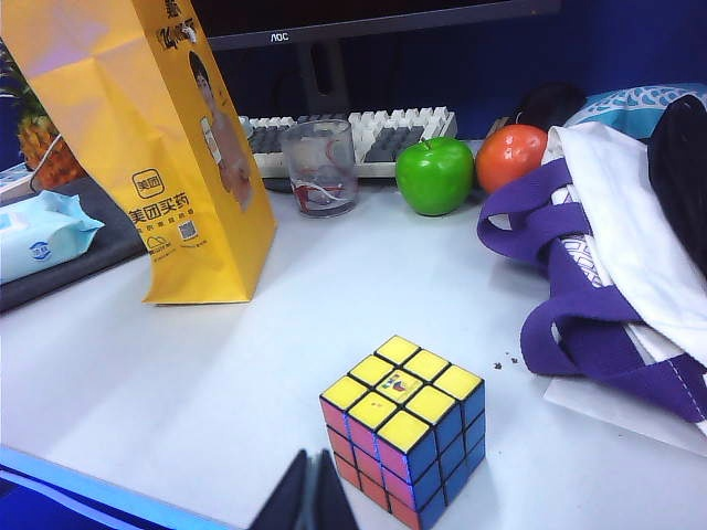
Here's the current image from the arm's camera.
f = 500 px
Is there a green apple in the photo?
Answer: Yes, there is.
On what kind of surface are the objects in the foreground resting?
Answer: They are resting on a white tabletop.
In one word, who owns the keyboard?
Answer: Unknown; the photo cannot show this.
From where this photo was taken, how far away is the cube at (404, 428)?
Answer: 22.0 centimeters
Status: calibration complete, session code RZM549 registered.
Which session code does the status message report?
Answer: The session code is RZM549.
